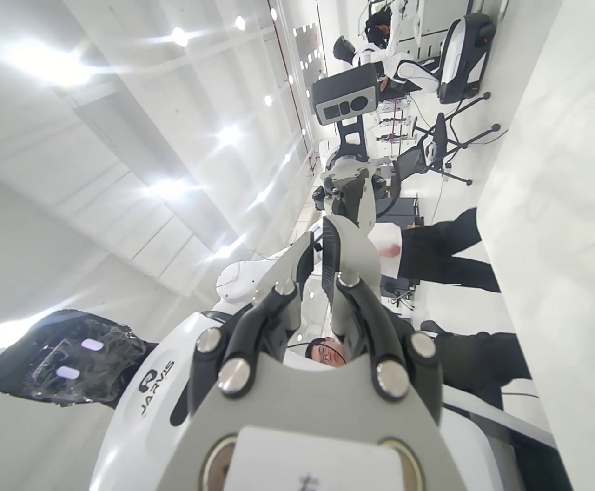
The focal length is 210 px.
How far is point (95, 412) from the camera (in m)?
2.623
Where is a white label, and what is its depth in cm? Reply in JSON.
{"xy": [269, 459], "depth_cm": 4.5}
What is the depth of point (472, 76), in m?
2.064
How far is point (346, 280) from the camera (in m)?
0.085
